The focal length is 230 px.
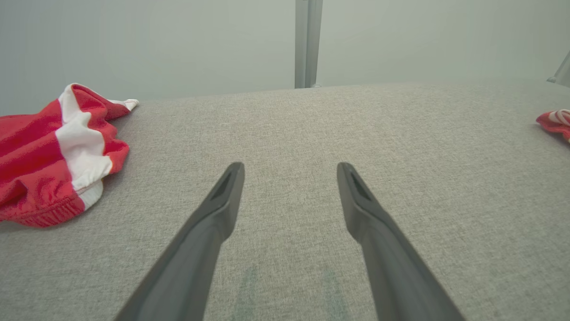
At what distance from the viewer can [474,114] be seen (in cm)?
29.1

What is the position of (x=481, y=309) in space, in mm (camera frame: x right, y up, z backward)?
(114, -86, -130)

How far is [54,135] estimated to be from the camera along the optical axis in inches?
7.00

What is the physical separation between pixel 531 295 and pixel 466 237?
46 millimetres

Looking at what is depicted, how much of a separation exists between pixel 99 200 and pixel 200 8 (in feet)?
1.495

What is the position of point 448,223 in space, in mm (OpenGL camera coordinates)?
(120, -46, -170)

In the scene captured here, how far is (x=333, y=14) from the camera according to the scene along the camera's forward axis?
544 millimetres

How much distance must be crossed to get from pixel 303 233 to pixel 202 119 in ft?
0.627

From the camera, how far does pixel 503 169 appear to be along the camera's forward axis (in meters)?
0.213

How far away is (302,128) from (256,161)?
0.244 feet

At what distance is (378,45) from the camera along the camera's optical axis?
60.7 centimetres

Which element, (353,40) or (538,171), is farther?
(353,40)

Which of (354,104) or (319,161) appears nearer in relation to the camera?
(319,161)

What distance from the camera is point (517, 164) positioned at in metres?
0.219

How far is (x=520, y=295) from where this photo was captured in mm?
134

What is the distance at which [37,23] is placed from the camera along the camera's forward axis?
42.4 cm

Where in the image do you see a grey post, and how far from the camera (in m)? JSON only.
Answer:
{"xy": [307, 41], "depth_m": 0.538}

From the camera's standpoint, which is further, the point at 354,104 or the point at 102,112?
the point at 354,104
